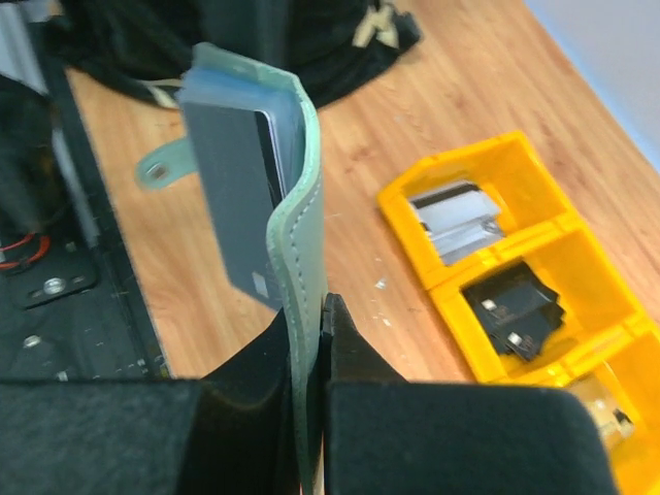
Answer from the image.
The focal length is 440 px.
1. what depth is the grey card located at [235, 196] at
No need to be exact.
167 millimetres.
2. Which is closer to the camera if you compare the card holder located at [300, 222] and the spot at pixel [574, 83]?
The card holder located at [300, 222].
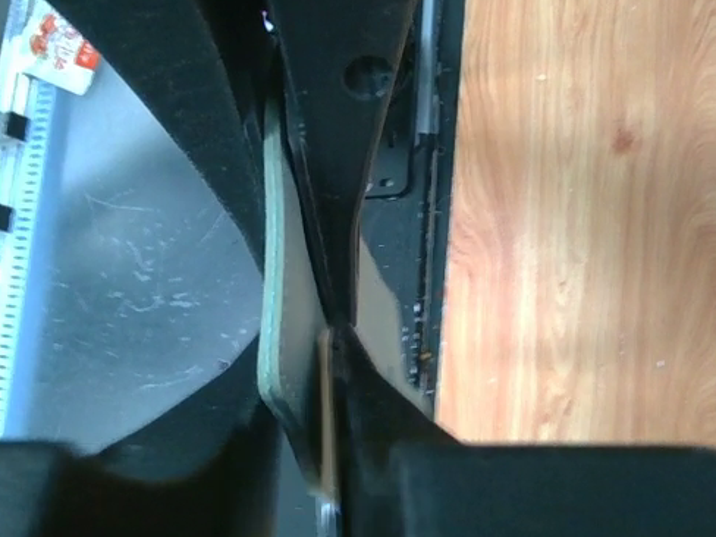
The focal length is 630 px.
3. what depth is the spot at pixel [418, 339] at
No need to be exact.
458 millimetres.
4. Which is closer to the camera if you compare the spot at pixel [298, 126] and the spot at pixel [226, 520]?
The spot at pixel [226, 520].
